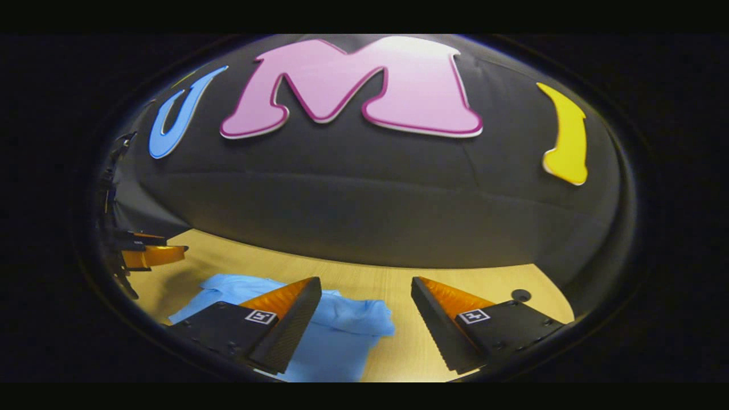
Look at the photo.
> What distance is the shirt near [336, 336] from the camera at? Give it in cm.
18.8
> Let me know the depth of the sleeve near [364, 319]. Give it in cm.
22.7
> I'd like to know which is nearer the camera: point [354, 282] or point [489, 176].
point [489, 176]
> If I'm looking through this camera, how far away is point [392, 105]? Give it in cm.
16.5
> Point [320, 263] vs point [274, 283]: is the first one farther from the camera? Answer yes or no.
Yes
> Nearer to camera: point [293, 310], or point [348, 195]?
point [293, 310]
